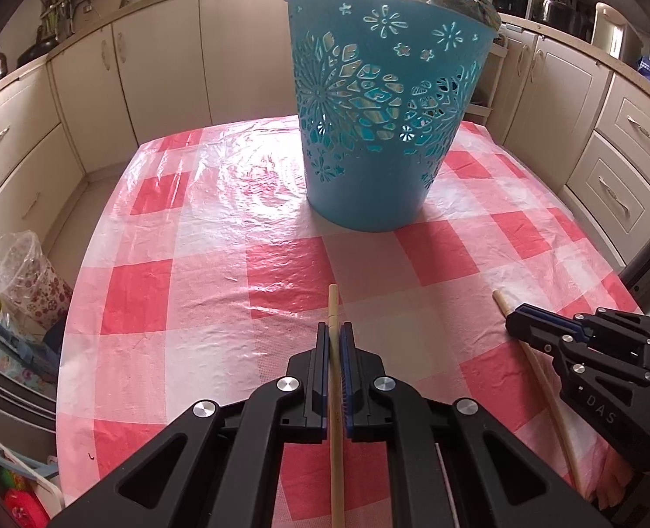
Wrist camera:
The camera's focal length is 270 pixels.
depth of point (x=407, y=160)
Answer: Roughly 14.3 cm.
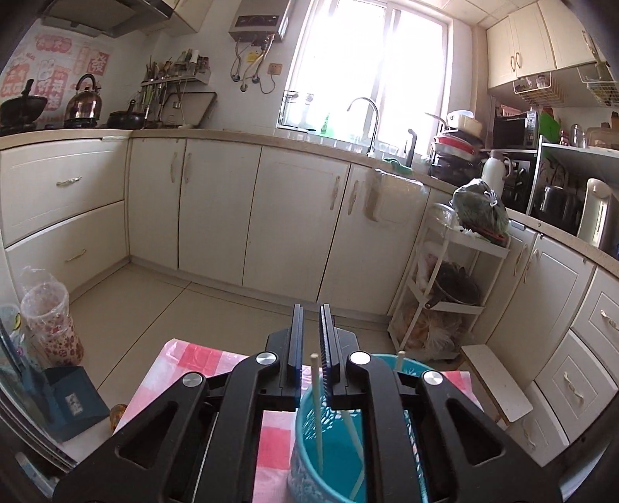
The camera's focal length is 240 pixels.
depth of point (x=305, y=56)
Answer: Roughly 122.0 cm.
